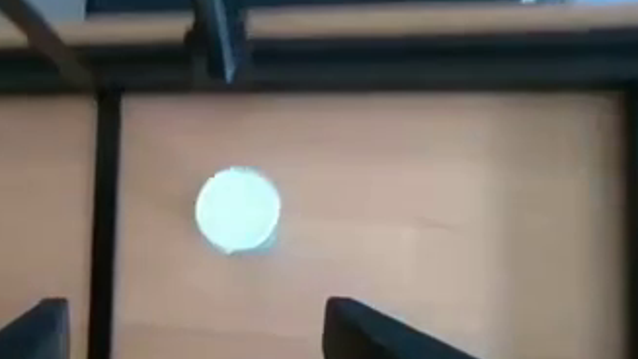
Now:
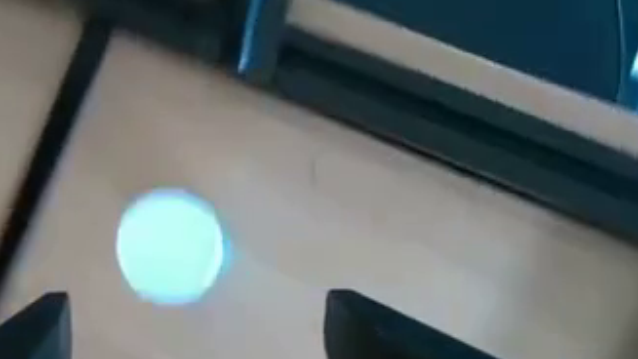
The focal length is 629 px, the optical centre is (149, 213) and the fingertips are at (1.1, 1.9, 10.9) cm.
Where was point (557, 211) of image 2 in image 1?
[506, 90]
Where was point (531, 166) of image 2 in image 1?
[470, 66]
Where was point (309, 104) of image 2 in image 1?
[290, 88]
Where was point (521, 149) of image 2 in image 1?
[458, 58]
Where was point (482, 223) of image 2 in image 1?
[455, 122]
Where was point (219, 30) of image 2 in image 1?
[203, 59]
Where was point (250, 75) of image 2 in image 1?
[237, 83]
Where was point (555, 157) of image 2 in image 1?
[483, 53]
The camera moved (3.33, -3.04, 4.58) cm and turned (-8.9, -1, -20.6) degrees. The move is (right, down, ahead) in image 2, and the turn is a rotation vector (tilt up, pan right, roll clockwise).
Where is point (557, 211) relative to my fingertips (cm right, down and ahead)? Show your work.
In image 1: (506, 90)
Lens distortion: small
Corrected for the turn = (506, 90) rotated by (8.9, 1, 20.6) degrees = (569, 129)
Parallax in y = 129 - 211 = -82 px
Pixels from centre = 129 - 213 = -84 px
Depth = (focal length * move down - pixels from centre * move ahead) / parallax = (629 * (-3.04) - (-84) * 4.58) / (-82) = (-1912.16 - (-384.72)) / (-82) = -1527.44 / (-82) = 18.6 cm
Right of the camera = (x - centre x) * depth / focal length = (557 - 149) * 18.6 / 629 = 12.1 cm
Down from the camera = (y - centre y) * depth / focal length = (211 - 213) * 18.6 / 629 = -0.1 cm
Offset = (right, down, depth) - fingertips = (12.1, -0.1, 18.6) - (1.1, 1.9, 10.9) = (11.0, -2.0, 7.7) cm
If I closed now, would that point be between the fingertips? no
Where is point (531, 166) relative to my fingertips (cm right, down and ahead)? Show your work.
In image 1: (470, 66)
Lens distortion: small
Corrected for the turn = (470, 66) rotated by (8.9, 1, 20.6) degrees = (546, 92)
Parallax in y = 92 - 166 = -74 px
Pixels from centre = 92 - 213 = -121 px
Depth = (focal length * move down - pixels from centre * move ahead) / parallax = (629 * (-3.04) - (-121) * 4.58) / (-74) = (-1912.16 - (-554.18)) / (-74) = -1357.98 / (-74) = 18.4 cm
Right of the camera = (x - centre x) * depth / focal length = (531 - 149) * 18.4 / 629 = 11.2 cm
Down from the camera = (y - centre y) * depth / focal length = (166 - 213) * 18.4 / 629 = -1.4 cm
Offset = (right, down, depth) - fingertips = (11.2, -1.4, 18.4) - (1.1, 1.9, 10.9) = (10.1, -3.3, 7.5) cm
If I closed now, would that point be between the fingertips? no
